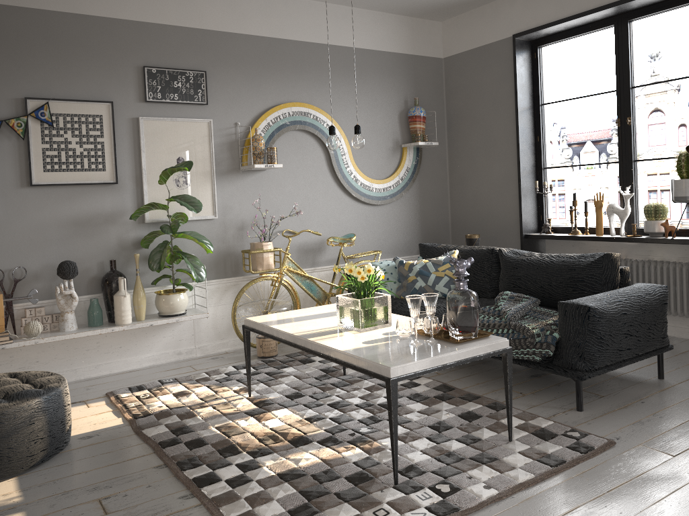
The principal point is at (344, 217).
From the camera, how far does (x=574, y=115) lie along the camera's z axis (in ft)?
131

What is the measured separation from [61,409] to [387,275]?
8.52 feet

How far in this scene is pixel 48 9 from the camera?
4167 mm

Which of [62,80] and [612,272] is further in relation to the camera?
[62,80]

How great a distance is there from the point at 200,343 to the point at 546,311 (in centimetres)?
269

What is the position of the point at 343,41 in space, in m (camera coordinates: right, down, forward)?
(-0.01, -1.64, 5.54)

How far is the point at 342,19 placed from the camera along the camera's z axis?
5.54m

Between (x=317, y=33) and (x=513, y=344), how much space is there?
333cm

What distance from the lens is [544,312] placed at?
359 centimetres

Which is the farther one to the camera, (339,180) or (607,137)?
(607,137)

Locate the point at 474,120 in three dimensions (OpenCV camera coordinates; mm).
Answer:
(1289, -965, 5926)

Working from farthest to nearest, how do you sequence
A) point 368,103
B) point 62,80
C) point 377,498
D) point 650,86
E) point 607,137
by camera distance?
point 607,137, point 650,86, point 368,103, point 62,80, point 377,498

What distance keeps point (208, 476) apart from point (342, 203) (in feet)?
10.7

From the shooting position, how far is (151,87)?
179 inches

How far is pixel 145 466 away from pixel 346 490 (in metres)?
1.01

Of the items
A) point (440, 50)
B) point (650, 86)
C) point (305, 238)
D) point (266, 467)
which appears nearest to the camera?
point (266, 467)

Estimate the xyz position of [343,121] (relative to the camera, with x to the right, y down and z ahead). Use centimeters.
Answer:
(-1, -89, 554)

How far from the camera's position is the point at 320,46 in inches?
213

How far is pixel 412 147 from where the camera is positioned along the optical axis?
5956 mm

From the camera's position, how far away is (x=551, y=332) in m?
3.31

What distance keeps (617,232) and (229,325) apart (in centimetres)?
331

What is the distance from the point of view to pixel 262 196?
5.08 m

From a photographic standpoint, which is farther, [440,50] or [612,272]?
[440,50]
